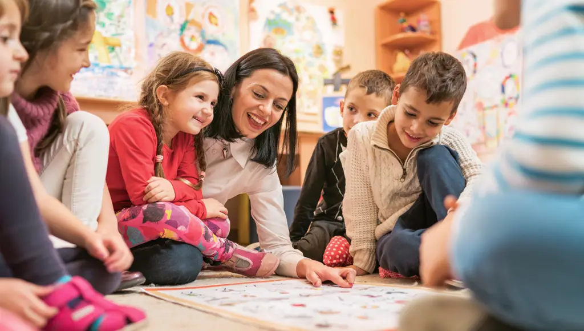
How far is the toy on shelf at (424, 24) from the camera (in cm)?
304.3
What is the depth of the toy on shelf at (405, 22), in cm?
314.5
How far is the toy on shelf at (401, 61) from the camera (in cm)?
307.8
